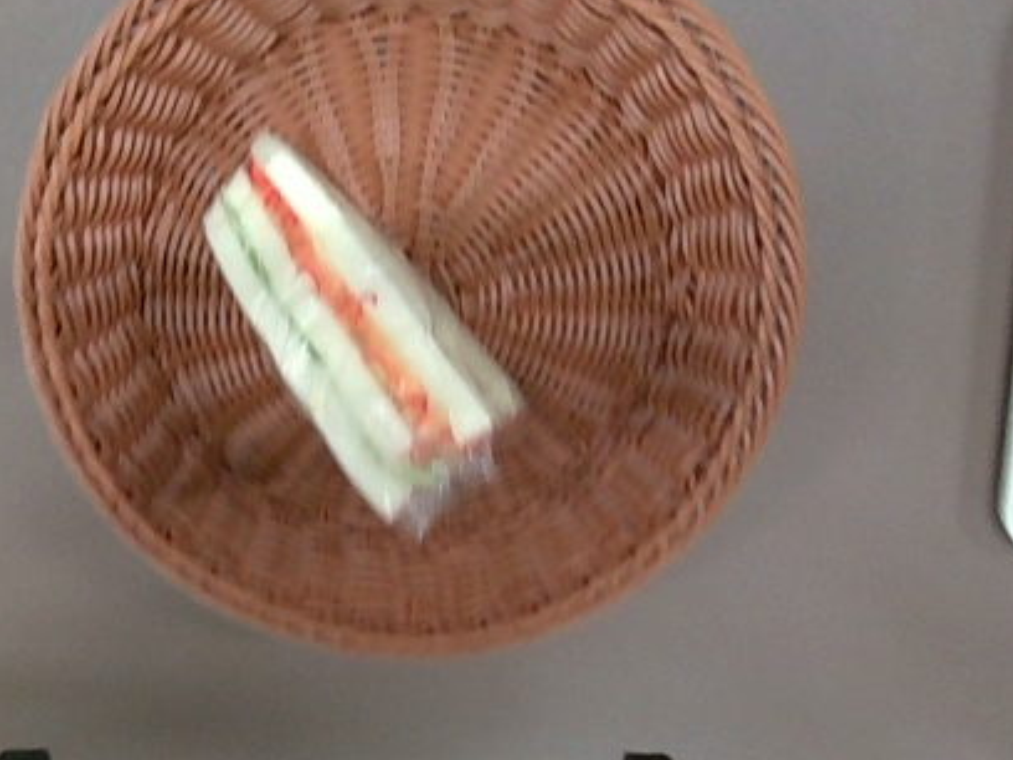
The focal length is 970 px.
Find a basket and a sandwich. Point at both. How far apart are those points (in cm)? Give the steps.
Basket: pixel (659, 150), depth: about 37.4 cm
Sandwich: pixel (356, 336), depth: about 31.9 cm
Difference across the image: about 13.9 cm
Depth difference = 37.4 - 31.9 = 5.5 cm
Total distance = sqrt(difference across the image^2 + depth difference^2) = sqrt(13.9^2 + 5.5^2) = 14.9 cm
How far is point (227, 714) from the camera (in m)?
0.491
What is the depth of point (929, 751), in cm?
50.7
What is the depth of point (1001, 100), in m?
0.385
